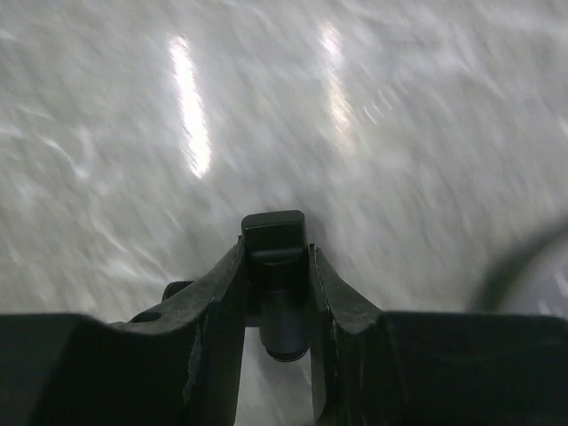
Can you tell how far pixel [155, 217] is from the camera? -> about 0.159m
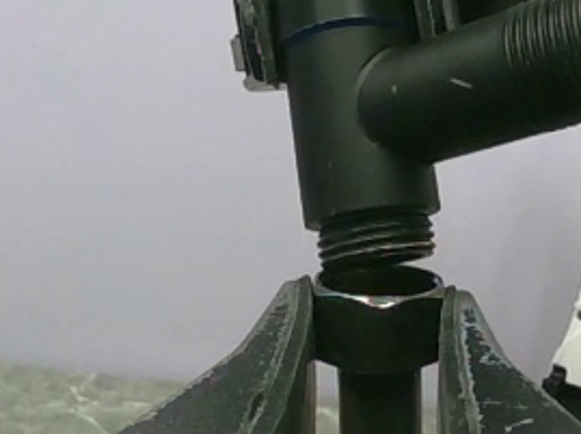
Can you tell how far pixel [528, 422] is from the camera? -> about 0.084m
